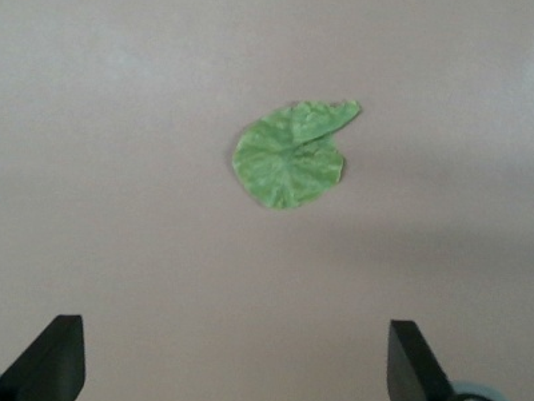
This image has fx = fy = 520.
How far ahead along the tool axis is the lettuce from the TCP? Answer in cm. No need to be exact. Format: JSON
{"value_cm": 40}

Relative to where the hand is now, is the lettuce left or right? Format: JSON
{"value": "right"}

